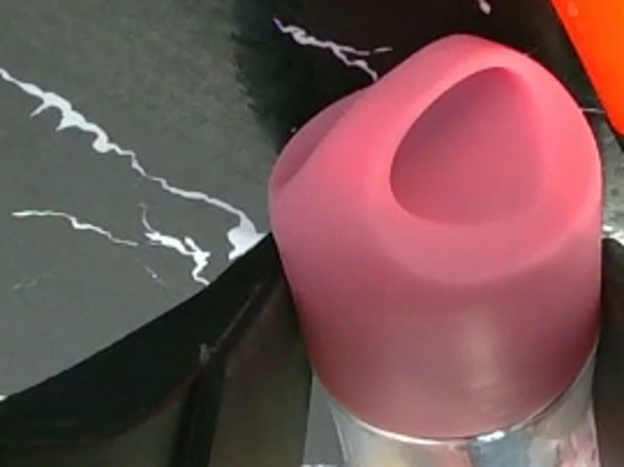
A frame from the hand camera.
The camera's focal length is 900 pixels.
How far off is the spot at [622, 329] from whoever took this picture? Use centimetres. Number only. 11.0
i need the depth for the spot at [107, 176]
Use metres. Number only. 0.148
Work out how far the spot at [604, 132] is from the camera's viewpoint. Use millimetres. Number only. 133
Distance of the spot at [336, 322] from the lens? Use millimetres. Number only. 114
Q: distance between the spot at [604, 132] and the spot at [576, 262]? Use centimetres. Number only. 3.4
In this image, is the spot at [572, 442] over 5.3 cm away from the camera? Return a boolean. true
